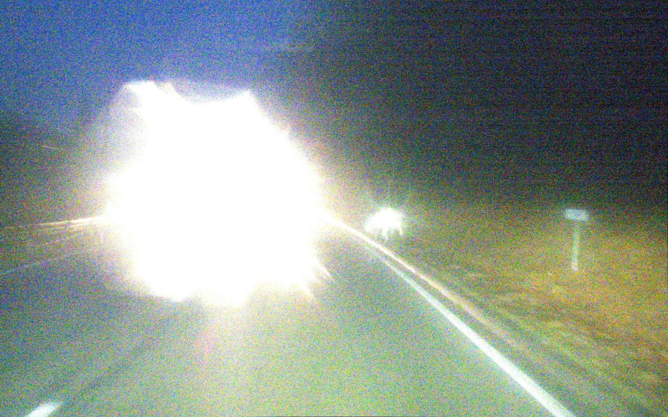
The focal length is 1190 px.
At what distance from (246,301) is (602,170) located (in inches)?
539

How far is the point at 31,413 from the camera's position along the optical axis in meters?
7.74

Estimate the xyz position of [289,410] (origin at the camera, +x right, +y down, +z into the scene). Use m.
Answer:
(-0.28, 1.38, 8.03)

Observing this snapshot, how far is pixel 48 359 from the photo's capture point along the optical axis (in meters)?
10.2

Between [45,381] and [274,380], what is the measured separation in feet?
5.83

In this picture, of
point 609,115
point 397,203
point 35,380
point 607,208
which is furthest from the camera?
point 397,203

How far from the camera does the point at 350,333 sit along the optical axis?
1230 centimetres

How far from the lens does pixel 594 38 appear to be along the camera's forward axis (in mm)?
29266

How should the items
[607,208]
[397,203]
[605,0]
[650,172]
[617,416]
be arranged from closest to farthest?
[617,416] → [607,208] → [650,172] → [605,0] → [397,203]

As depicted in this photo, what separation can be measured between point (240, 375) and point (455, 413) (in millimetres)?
2257

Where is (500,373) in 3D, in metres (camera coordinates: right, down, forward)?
(1.39, 1.38, 9.79)

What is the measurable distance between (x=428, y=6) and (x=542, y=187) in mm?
12212

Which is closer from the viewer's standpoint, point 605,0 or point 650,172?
point 650,172

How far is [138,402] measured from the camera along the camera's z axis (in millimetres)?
8244

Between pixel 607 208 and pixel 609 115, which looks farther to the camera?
pixel 609 115

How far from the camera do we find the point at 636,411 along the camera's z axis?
7794 mm

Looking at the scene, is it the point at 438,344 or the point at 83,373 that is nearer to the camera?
the point at 83,373

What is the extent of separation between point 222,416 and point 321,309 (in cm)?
694

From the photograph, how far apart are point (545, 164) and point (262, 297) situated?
20.0 meters

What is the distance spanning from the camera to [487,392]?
895cm

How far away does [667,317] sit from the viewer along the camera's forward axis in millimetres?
11841

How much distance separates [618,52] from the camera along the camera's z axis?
2604 cm

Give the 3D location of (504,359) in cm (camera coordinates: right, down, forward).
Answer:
(159, 142, 1097)
